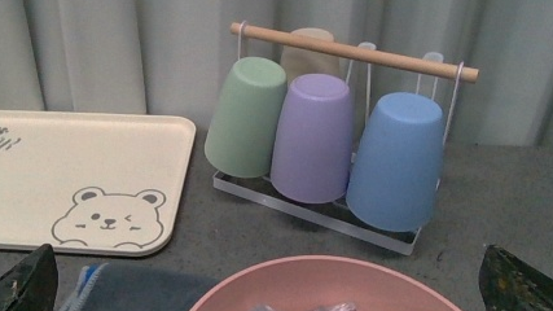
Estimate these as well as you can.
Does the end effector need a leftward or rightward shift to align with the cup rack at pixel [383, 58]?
right

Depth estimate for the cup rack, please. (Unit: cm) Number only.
49.8

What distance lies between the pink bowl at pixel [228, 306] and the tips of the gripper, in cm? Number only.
25.7

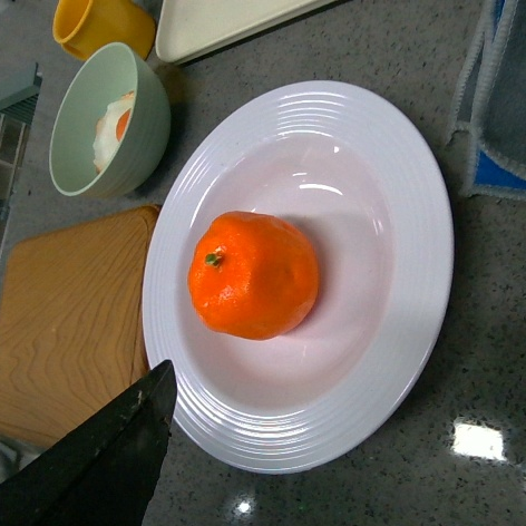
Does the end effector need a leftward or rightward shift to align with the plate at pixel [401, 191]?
right

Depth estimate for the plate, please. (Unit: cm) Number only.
21.1

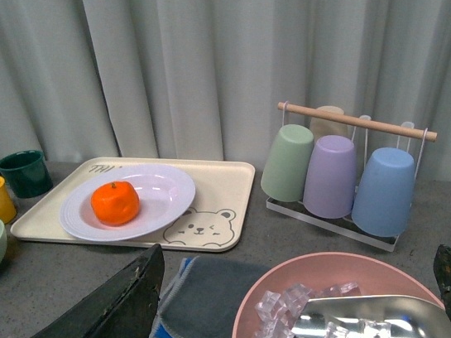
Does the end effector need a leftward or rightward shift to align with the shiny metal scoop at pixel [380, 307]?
right

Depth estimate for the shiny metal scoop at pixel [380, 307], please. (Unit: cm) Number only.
30.2

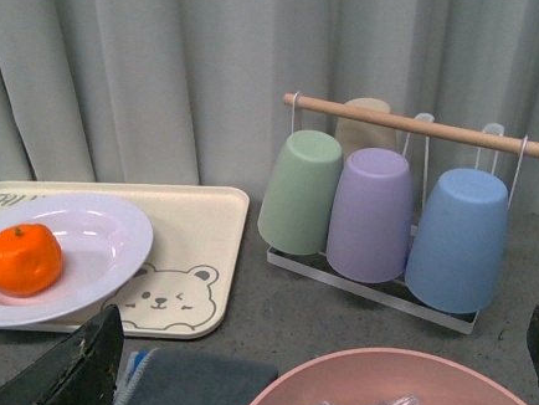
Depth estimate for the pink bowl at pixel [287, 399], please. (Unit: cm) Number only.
30.7

